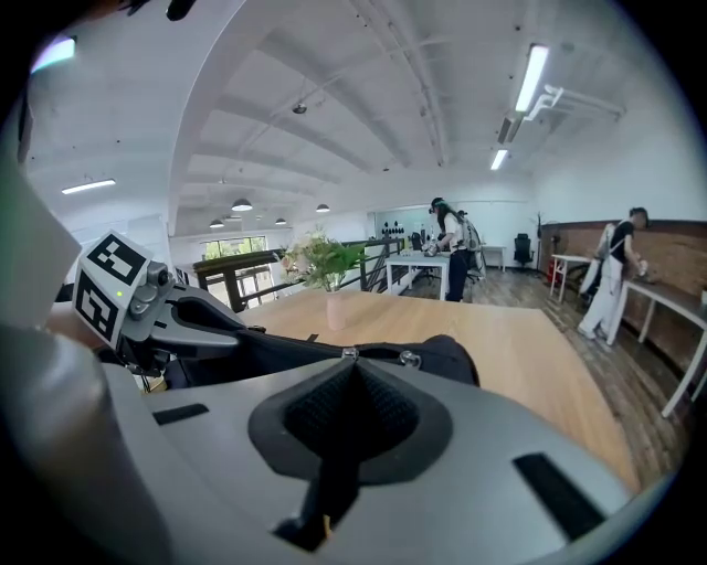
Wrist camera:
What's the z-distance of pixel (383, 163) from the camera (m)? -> ~4.650 m
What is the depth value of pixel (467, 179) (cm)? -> ~406.5 cm
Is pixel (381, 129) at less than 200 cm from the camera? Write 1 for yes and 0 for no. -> 0
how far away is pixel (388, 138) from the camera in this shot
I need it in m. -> ~3.347 m
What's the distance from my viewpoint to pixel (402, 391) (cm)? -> ~7.1 cm
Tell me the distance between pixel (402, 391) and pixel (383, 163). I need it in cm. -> ~599.2 cm
